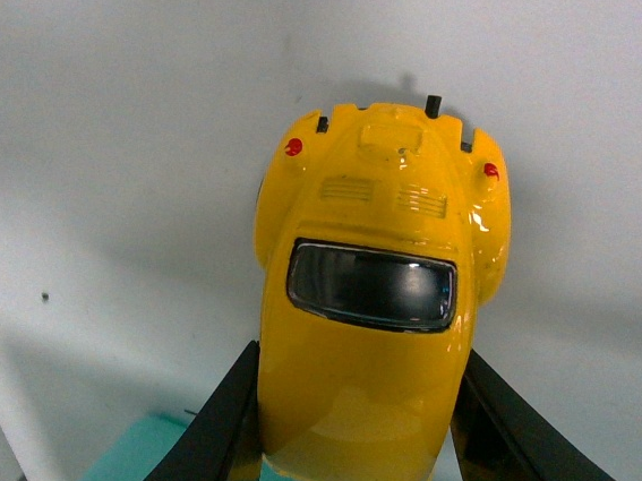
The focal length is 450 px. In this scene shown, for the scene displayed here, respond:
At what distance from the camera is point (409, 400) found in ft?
0.24

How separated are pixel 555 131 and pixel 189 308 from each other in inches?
4.69

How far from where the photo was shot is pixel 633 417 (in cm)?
12.1

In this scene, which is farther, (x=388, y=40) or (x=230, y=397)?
(x=388, y=40)

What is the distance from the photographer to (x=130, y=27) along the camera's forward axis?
4.45 inches

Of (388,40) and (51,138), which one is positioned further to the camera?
(51,138)

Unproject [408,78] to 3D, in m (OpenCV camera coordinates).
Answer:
(0.019, -0.035, 0.099)

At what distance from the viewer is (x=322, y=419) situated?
0.247 feet

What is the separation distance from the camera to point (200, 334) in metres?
0.16

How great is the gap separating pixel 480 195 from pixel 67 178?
0.418 ft

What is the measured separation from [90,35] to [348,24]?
7.0cm

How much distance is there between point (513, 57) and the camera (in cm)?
9.1

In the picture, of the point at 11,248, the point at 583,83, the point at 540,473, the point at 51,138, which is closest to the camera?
the point at 540,473

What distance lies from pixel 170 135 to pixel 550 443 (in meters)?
0.11

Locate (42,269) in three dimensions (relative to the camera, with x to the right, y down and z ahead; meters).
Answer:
(-0.108, 0.011, 0.170)

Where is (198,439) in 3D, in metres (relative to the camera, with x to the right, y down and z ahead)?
(-0.018, 0.030, 0.066)

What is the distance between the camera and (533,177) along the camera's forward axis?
0.10 meters

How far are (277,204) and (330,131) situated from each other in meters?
0.02

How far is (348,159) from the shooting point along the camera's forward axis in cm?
7.5

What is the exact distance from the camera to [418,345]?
0.07 meters

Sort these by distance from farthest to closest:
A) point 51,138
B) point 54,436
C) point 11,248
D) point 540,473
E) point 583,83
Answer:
point 54,436 > point 11,248 > point 51,138 > point 583,83 > point 540,473

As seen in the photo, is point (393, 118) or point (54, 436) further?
point (54, 436)

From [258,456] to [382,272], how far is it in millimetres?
42
